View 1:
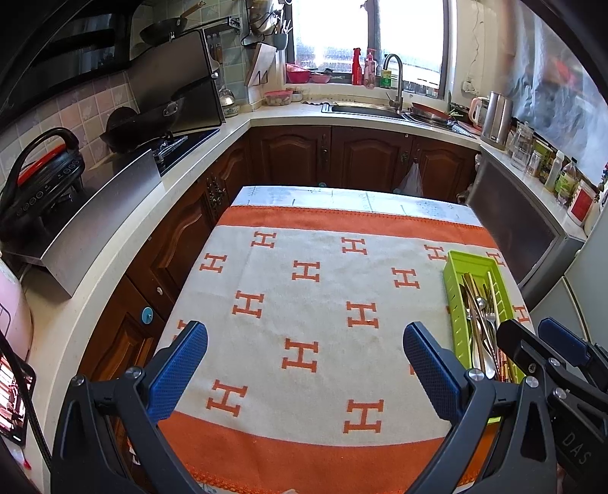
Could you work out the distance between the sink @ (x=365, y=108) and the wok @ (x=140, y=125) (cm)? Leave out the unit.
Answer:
108.4
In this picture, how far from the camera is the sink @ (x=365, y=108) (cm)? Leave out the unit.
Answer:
105.5
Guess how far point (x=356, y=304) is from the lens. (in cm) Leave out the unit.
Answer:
34.9
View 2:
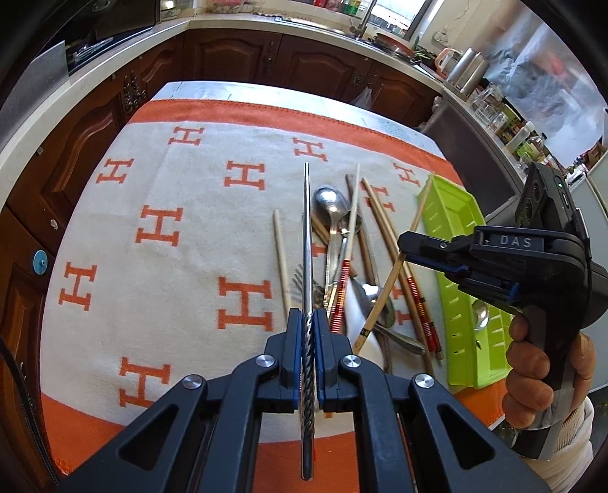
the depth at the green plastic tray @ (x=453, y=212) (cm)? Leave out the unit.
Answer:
34.8
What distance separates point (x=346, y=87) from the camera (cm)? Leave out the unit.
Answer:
76.6
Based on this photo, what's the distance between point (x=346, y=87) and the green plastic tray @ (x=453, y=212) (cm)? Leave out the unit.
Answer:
75.3
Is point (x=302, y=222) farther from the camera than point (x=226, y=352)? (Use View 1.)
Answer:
yep
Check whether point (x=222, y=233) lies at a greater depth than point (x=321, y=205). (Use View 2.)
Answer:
nope
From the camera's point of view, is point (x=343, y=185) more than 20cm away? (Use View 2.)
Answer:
yep
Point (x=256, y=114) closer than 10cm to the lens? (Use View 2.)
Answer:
nope
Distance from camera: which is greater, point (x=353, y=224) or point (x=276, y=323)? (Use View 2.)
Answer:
point (x=353, y=224)
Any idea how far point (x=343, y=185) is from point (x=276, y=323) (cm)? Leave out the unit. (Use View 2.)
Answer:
19.4
